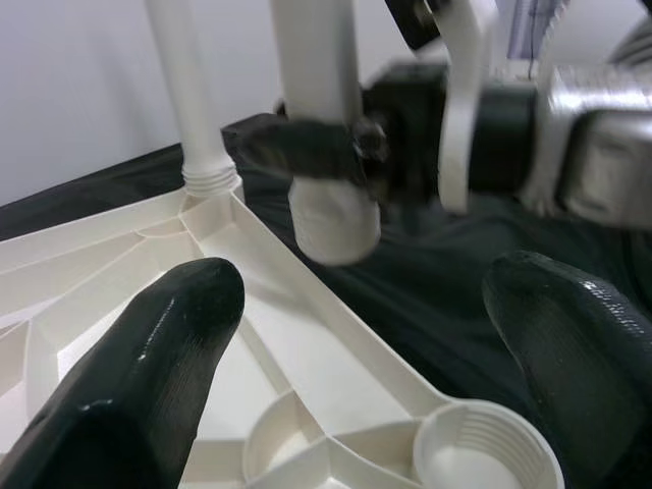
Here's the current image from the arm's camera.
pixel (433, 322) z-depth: 0.254 metres
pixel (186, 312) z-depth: 0.072 metres
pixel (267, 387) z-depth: 0.212 metres
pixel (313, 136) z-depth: 0.164 metres
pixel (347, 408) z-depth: 0.203 metres
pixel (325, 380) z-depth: 0.219 metres
